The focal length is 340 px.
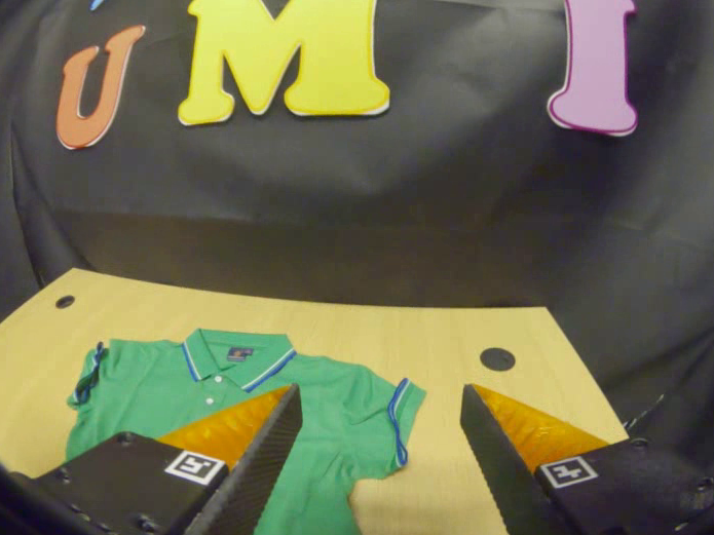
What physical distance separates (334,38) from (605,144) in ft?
1.365

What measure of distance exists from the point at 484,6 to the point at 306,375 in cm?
61.3

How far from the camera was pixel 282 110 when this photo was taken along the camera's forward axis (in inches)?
15.82

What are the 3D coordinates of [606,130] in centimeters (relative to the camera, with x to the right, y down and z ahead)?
(33.6, -20.7, 31.4)

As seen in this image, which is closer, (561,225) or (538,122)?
(538,122)

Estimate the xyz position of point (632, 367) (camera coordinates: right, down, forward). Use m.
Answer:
(0.515, 0.232, 0.436)

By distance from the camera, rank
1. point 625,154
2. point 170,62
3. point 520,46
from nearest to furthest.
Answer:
point 520,46, point 625,154, point 170,62

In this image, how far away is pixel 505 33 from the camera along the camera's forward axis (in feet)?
0.942

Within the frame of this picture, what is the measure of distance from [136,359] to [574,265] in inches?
28.64

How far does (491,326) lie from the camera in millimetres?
513

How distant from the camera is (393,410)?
0.351 meters

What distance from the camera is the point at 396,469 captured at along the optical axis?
27.5 centimetres

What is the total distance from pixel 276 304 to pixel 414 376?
0.287 meters

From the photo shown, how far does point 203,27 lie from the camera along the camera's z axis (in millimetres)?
347

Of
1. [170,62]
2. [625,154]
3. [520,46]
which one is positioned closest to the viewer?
[520,46]

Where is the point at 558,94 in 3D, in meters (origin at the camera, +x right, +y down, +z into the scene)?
(0.255, -0.250, 0.309)

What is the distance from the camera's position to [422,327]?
52.4 centimetres

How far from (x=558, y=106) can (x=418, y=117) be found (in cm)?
19.0

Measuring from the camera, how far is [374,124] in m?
0.392

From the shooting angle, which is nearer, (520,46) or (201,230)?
(520,46)

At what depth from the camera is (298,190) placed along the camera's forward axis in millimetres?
455

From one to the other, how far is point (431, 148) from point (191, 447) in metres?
0.423

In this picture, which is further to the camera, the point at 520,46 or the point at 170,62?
the point at 170,62
